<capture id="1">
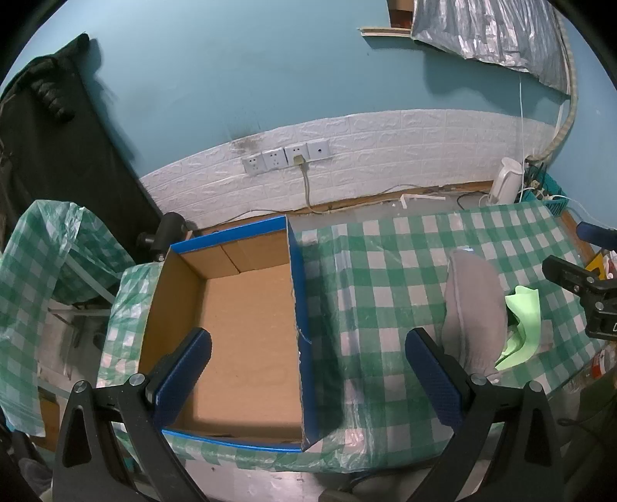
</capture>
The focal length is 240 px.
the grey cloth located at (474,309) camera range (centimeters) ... 24.6
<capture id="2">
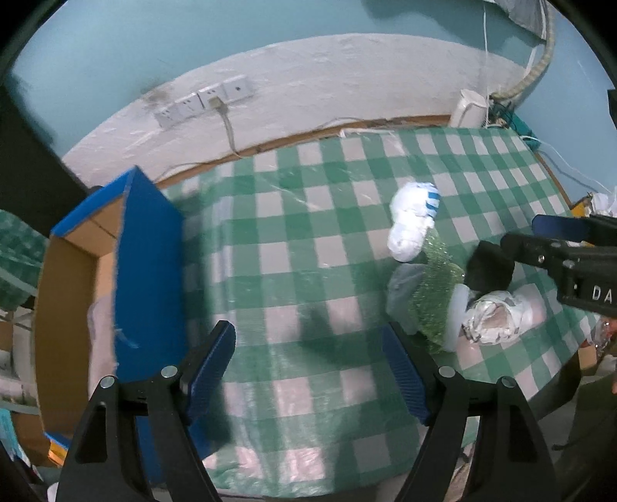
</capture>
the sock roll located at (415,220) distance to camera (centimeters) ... 22.1
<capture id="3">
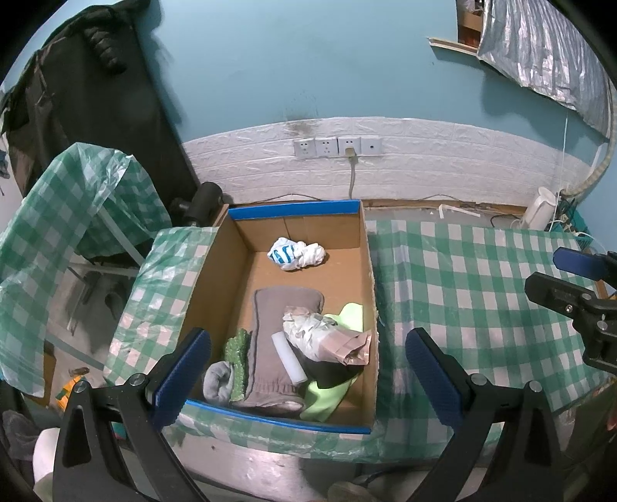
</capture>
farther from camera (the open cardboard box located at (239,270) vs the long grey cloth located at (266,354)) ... open cardboard box
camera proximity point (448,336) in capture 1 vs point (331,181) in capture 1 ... point (448,336) in capture 1
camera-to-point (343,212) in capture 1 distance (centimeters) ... 102.1
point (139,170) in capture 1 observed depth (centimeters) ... 79.0
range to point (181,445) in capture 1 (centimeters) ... 24.4
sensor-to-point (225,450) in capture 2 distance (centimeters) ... 17.2
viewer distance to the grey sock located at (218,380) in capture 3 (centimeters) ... 26.1
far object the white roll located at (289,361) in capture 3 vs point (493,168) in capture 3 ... point (493,168) in capture 3
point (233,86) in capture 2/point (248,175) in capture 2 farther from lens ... point (233,86) in capture 2
